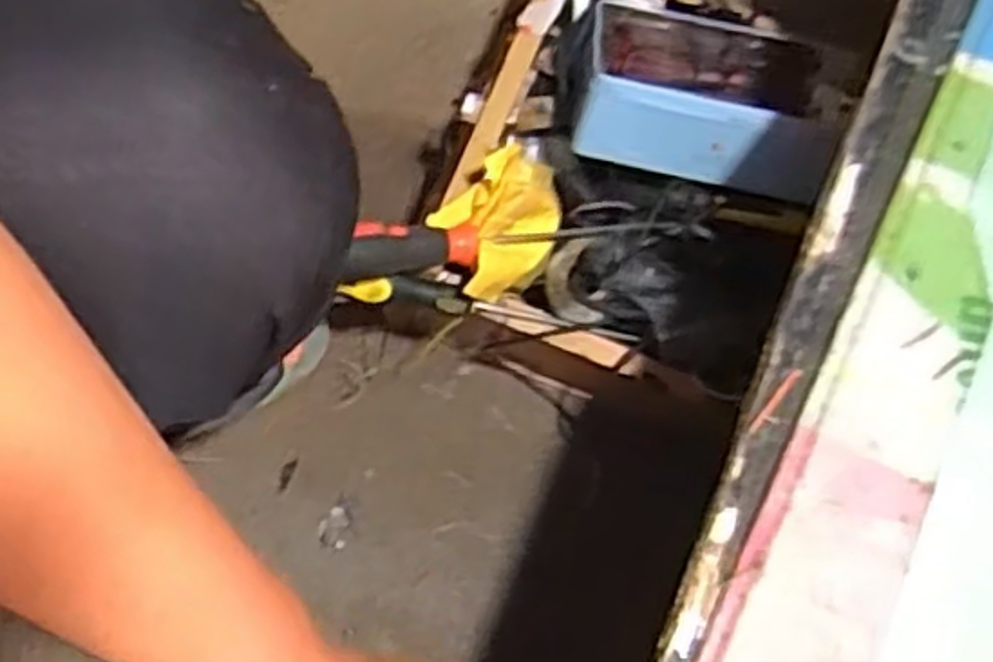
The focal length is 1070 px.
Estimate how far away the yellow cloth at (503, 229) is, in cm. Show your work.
Opposite edges: (557, 195), (462, 292)
Real size ≈ 8.1 cm
Size in pixels = √((557 - 462)² + (292 - 195)²) = 136 px
Distance from the camera = focal length × real size / size in pixels = 1070 × 8.1 / 136 = 63.7 cm
